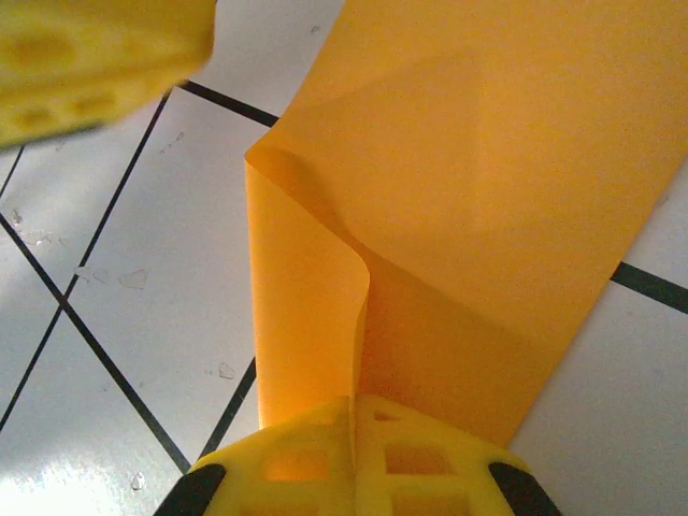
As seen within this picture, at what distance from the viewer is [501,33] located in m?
0.099

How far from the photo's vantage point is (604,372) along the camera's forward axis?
0.076 m

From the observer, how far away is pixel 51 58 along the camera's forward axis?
65 mm

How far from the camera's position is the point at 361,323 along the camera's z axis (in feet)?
0.334

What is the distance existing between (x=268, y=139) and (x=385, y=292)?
64 millimetres

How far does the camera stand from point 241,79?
0.144 metres

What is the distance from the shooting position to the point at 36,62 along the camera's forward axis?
0.215ft

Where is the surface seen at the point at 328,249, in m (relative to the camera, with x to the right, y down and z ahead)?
(-0.004, -0.003, 0.110)

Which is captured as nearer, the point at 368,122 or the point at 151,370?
the point at 368,122

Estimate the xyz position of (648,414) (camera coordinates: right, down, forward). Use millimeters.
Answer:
(52, 26, 72)

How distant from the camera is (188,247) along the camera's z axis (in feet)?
0.460

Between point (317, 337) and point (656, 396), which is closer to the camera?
point (656, 396)

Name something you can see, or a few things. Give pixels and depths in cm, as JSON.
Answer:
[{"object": "sheet", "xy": [484, 183], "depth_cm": 9.4}]

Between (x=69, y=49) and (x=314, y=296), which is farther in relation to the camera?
(x=314, y=296)

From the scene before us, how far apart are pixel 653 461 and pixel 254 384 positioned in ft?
0.290

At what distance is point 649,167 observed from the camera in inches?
3.11

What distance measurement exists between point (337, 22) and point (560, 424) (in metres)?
0.121

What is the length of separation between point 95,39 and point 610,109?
9.3 cm
